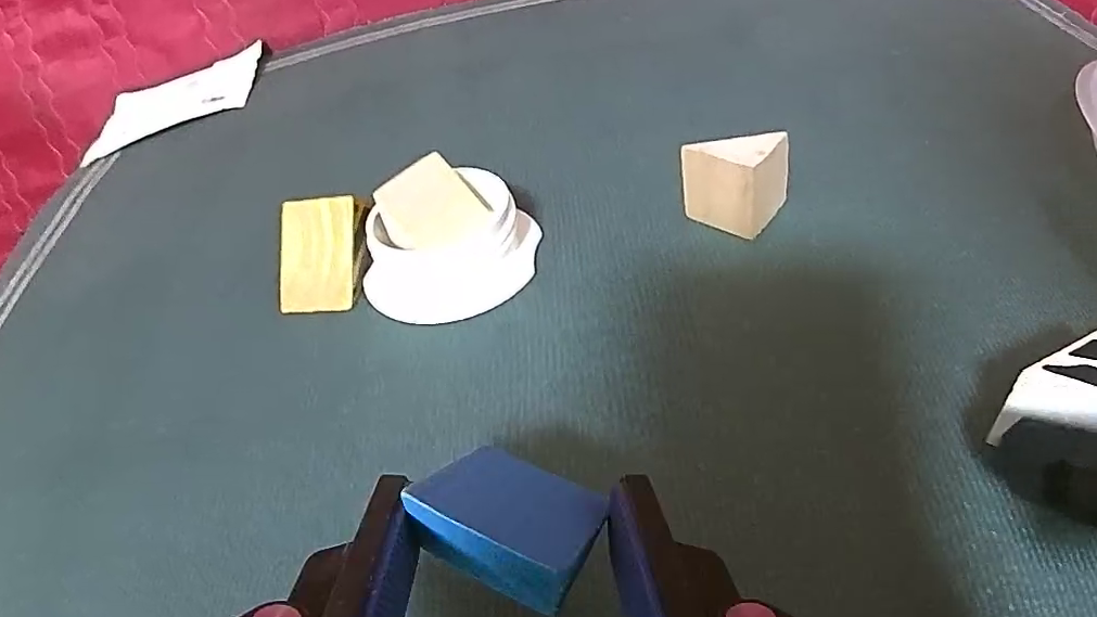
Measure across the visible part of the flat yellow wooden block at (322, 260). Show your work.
Physical size: about 4.2 cm
Edges: (322, 197), (322, 312)
Size in the image = 312 - 197 = 115 px
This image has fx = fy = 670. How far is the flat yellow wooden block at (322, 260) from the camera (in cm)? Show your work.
Distance from the camera = focal length * physical size / size in the image = 670 * 4.2 / 115 = 24.5 cm
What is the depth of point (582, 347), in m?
0.197
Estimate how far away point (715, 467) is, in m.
0.159
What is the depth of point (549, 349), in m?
0.200
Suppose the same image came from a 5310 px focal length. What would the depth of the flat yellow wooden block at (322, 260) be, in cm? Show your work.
Distance from the camera = focal length * physical size / size in the image = 5310 * 4.2 / 115 = 193.9 cm
